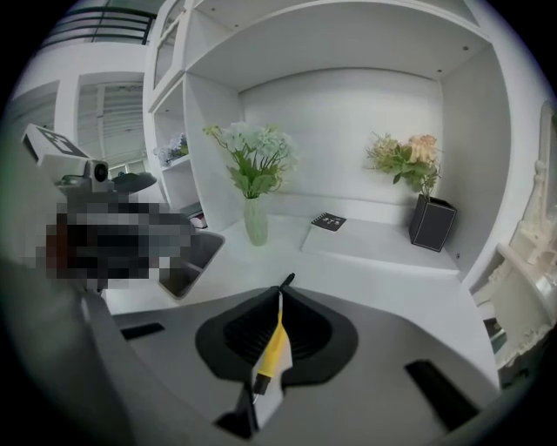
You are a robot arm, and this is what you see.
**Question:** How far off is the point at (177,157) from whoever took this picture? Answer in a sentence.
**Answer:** That's 36.4 centimetres.

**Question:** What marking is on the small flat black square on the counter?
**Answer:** It has a white pattern on its black surface, somewhat like a printed marker.

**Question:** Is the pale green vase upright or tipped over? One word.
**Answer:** Upright

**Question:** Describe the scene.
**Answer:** A wide-angle view shows a white counter and shelving unit with two flower arrangements, one in a pale green vase and one in a black pot. A sink is on the left, partly hidden by a pixelated area. In the foreground is a dark gripper with a yellow and black piece in the middle.

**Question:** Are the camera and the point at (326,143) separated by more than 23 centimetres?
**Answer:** yes

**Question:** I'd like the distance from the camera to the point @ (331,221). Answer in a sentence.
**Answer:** It's 39.0 centimetres away.

